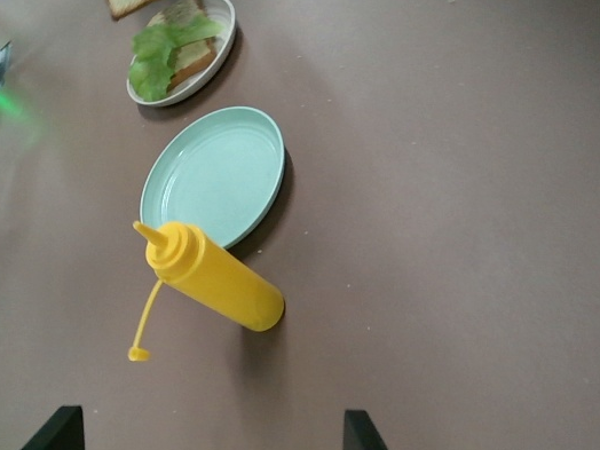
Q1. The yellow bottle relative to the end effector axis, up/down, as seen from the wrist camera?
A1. 3.9 centimeters up

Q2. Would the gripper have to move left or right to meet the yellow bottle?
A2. left

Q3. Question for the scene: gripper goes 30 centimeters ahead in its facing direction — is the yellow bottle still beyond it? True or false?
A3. false

